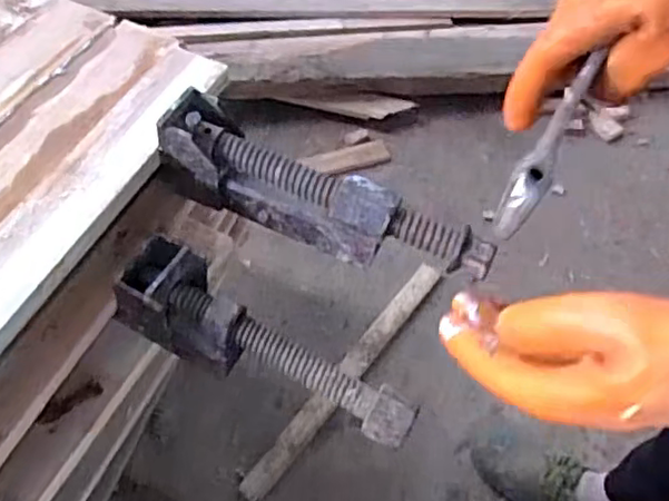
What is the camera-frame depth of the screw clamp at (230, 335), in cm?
44.3
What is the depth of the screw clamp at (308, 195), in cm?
45.6
